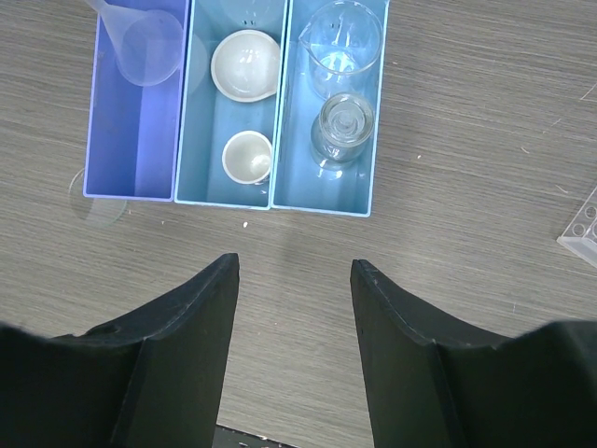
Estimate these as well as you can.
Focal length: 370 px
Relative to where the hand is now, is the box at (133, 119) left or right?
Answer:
left
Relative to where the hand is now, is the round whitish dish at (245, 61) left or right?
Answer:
left
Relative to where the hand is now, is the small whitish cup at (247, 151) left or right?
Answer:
left
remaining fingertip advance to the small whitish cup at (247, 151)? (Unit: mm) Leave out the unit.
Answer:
164
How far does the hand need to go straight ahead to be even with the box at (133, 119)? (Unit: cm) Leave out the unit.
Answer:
21
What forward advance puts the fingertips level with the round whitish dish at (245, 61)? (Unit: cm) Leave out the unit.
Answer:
24
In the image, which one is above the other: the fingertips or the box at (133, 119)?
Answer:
the box at (133, 119)
